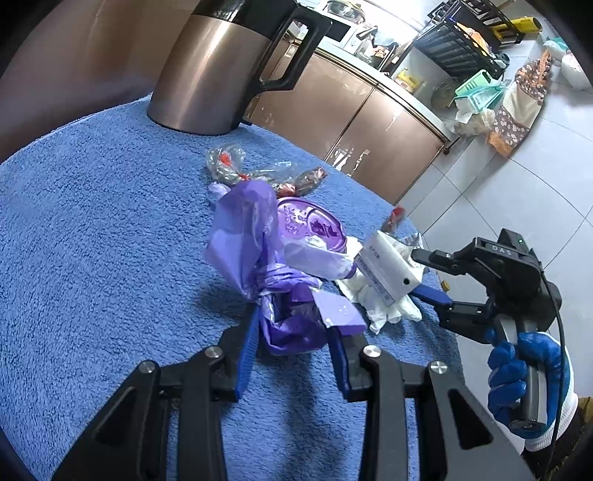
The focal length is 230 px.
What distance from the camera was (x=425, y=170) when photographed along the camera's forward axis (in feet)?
3.208

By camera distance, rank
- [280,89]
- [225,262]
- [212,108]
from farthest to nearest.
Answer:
[280,89] > [212,108] > [225,262]

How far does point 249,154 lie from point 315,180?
0.115m

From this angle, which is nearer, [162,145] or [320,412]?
[320,412]

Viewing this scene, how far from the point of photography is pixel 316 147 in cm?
105.3

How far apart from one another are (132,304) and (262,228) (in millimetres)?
85

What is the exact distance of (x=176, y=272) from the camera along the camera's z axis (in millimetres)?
129

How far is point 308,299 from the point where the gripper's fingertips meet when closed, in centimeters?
2.8

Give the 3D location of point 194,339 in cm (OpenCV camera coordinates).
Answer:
(-5.4, 4.9, 10.8)

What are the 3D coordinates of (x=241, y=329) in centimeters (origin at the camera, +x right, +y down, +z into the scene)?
(-2.3, 3.5, 9.3)

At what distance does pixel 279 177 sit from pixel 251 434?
22.2 cm

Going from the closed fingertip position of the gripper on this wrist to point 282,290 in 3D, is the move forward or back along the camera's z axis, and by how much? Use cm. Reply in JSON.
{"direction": "back", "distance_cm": 2.1}

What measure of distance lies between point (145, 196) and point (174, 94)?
0.174m

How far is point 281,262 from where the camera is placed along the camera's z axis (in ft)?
0.377

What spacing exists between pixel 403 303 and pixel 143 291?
180 mm

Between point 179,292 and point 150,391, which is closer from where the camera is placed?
point 150,391

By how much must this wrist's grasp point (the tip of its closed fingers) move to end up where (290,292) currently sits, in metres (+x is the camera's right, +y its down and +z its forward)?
(-0.001, -0.013, -0.020)

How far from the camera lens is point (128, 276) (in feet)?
0.355

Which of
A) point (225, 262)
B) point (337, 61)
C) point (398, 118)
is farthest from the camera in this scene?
point (398, 118)

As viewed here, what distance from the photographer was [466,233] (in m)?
0.727

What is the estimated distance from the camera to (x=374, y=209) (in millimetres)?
368

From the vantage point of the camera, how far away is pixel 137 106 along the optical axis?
0.239 m

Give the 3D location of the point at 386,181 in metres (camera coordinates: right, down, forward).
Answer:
(0.485, -0.353, 1.074)

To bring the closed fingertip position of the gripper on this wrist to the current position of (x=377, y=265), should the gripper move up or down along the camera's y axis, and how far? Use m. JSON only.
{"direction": "up", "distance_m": 0.023}

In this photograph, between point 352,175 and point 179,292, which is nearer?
point 179,292

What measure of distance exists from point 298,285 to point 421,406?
0.078 m

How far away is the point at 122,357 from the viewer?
79 mm
